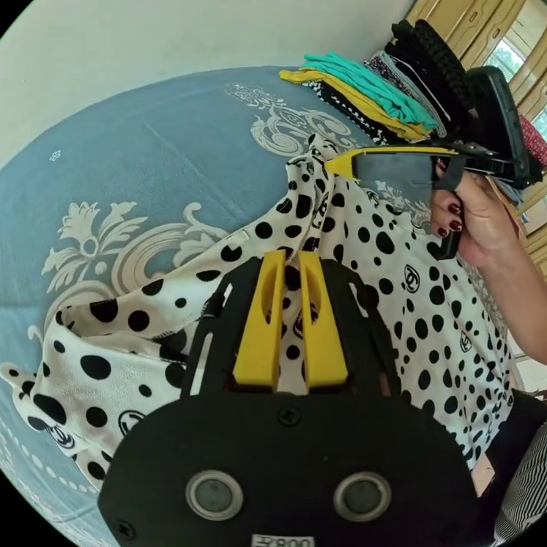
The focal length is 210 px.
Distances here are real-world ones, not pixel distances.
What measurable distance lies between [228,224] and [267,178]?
4.30 inches

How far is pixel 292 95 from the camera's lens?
1.465 ft

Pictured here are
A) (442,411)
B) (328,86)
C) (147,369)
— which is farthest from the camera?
(328,86)

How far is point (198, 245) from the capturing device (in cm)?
23.8

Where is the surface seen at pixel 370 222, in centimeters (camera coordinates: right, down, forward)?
(15.6, -8.2, 30.2)

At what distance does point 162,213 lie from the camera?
0.783ft

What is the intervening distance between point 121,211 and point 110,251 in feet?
0.189

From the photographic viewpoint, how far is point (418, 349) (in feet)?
0.827

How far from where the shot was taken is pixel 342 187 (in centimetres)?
29.8

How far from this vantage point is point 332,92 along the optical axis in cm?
44.9

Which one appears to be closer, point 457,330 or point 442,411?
point 442,411

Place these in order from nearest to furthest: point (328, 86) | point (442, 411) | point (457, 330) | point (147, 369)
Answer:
point (147, 369)
point (442, 411)
point (457, 330)
point (328, 86)

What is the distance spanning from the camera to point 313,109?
43.8 cm

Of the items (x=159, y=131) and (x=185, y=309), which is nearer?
(x=185, y=309)

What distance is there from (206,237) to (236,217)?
0.050 m

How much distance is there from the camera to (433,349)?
0.257 meters

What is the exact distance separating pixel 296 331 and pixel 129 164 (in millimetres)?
341

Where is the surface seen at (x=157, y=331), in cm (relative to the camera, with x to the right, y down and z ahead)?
(-12.1, 6.1, 19.2)

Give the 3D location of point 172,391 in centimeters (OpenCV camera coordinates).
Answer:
(-10.3, 11.8, 17.4)

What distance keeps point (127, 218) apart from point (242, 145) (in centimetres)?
22.4

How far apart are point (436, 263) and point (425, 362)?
0.587 feet

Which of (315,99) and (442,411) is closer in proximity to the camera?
(442,411)

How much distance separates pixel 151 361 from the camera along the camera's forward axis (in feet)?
0.581
